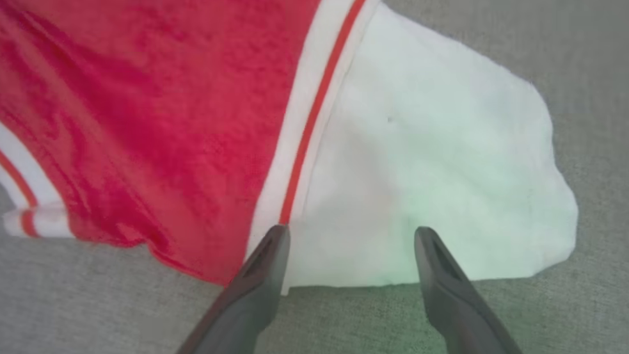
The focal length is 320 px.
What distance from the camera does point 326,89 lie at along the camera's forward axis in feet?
0.45

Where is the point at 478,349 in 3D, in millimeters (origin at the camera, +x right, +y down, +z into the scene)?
(35, 37, 61)

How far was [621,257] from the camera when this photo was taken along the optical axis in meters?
0.13

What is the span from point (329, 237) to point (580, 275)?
0.12 m

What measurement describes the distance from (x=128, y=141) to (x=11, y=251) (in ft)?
0.23

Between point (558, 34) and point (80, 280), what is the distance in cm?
28.4

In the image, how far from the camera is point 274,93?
14.1cm

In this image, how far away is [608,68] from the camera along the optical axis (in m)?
0.18

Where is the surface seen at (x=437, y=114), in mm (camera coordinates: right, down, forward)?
(53, -27, 133)

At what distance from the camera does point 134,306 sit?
0.13 metres

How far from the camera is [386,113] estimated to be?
0.14 meters

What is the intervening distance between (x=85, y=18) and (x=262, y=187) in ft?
0.37

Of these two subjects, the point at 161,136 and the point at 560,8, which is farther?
the point at 560,8

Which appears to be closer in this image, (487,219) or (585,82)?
(487,219)

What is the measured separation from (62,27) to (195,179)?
94 mm

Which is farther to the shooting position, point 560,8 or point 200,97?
point 560,8

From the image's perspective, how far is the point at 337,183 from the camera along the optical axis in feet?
0.43

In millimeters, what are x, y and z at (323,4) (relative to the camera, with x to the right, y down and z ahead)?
(4, -76, 145)

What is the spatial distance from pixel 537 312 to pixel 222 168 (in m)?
0.15

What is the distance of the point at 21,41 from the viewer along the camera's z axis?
14.7cm

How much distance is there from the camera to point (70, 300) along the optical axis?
0.13 meters
